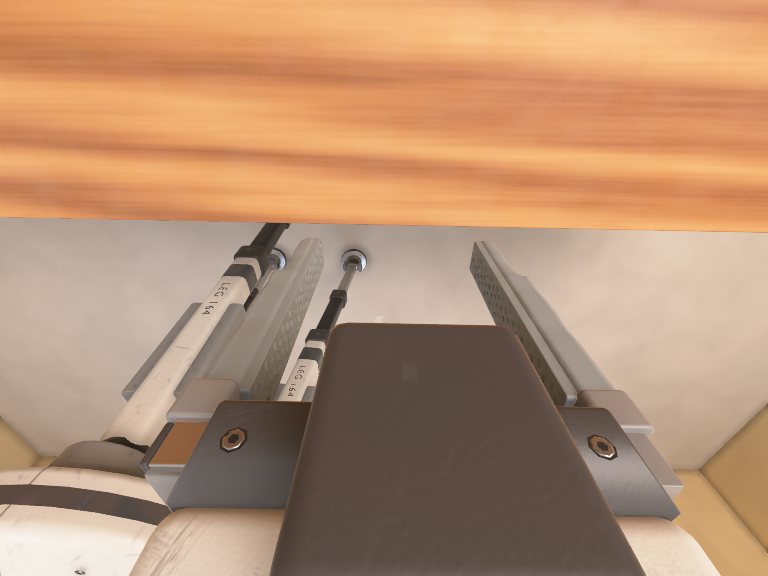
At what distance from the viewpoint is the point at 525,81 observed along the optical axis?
23.9 centimetres

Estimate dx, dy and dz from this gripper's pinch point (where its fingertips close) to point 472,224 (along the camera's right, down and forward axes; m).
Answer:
(0.080, -0.044, 0.133)

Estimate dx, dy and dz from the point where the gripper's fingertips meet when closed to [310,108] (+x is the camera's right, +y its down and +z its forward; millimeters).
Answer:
(-67, -128, 83)

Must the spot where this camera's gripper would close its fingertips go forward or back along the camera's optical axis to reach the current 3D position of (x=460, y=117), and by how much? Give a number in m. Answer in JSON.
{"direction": "forward", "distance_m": 0.085}

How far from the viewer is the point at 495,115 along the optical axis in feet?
0.82

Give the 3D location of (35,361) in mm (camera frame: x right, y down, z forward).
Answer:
(-1719, 363, 1512)

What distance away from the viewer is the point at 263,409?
62 mm

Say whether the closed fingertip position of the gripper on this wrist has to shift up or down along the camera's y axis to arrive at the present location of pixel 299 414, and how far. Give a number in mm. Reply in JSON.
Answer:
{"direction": "down", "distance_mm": 44}

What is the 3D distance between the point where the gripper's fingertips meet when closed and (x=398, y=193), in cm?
13.7

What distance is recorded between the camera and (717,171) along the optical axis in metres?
0.27

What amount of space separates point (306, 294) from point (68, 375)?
2.17 meters

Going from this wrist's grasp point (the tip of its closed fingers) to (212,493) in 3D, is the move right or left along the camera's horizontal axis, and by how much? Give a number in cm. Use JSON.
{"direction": "left", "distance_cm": 3.4}

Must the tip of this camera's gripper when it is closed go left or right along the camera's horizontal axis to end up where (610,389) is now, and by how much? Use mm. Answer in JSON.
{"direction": "right", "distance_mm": 52}

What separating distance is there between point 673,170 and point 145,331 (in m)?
1.78

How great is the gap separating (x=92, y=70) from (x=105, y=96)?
0.057ft

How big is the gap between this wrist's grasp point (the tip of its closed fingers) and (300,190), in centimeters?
16.2

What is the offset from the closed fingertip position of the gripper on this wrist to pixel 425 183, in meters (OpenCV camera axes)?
(0.031, -0.077, 0.113)

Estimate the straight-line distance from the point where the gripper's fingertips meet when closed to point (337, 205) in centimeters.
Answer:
14.8

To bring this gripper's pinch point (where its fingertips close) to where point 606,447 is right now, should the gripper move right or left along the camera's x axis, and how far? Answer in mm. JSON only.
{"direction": "right", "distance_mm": 33}

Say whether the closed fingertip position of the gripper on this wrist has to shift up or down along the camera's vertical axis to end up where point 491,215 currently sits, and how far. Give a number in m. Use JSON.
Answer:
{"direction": "up", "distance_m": 0.051}
